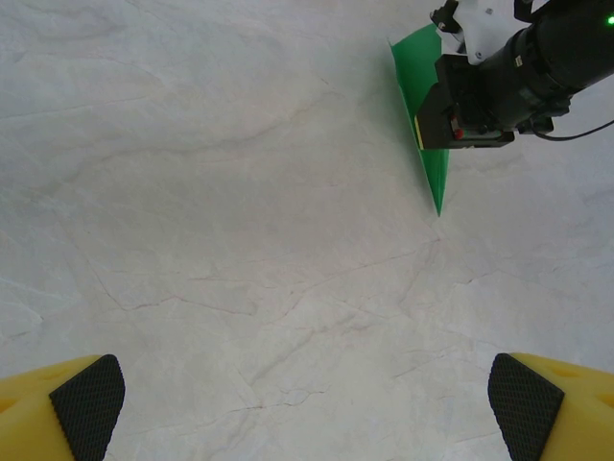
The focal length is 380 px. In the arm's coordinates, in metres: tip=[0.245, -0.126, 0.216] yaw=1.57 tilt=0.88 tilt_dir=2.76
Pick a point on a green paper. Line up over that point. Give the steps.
Green paper: at (416, 53)
Spot straight below the gripper: (189, 369)
Offset right in the image ≈ 0.196 m
Offset up in the image ≈ 0.310 m
Image right, in the arm's axes = (cos(yaw), sin(yaw)) = (cos(1.57), sin(1.57)) = (0.001, 1.000)
Image up, in the arm's axes = (-sin(yaw), cos(yaw)) = (-1.000, 0.001)
Move = offset right * image right + offset up * image up = 0.196 * (0.001, 1.000) + 0.310 * (-1.000, 0.001) = (-0.310, 0.196) m
New position = tip + move = (0.245, -0.126) + (-0.310, 0.196) = (-0.065, 0.070) m
Length of the move = sqrt((-0.310)^2 + 0.196^2) = 0.367 m
Lined up before the move (within 0.02 m)? 0.367 >= 0.02, so no
